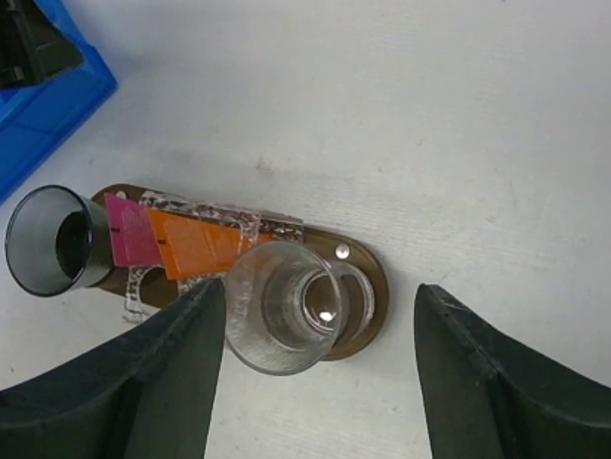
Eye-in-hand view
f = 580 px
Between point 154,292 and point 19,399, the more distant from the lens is point 154,292.
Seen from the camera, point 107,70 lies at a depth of 58 cm.
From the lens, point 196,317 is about 12 cm away.
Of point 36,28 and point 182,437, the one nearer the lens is point 182,437.
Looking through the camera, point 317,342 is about 41 cm away.
